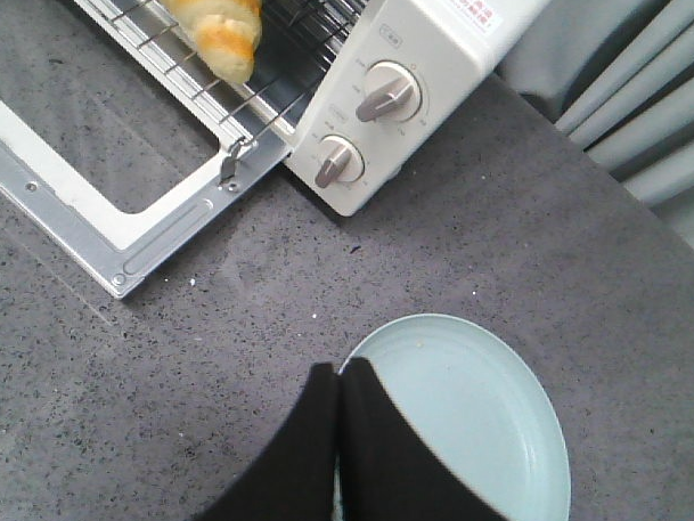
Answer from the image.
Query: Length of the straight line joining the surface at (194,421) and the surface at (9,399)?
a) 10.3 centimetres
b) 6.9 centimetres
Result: a
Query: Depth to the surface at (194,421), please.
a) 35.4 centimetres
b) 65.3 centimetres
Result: a
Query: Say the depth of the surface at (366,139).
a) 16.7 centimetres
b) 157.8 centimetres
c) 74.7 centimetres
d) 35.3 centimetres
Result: d
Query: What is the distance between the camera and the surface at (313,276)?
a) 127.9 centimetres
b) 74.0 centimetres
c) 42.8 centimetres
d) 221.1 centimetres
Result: c
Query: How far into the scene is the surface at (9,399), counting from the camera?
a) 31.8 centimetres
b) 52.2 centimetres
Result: a
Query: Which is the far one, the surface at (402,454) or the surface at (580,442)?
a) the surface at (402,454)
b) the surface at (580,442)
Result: b
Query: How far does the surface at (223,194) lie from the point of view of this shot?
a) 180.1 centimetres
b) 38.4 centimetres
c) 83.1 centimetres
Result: b
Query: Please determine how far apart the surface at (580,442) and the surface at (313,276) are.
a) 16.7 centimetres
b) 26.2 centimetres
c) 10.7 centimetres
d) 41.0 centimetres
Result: b
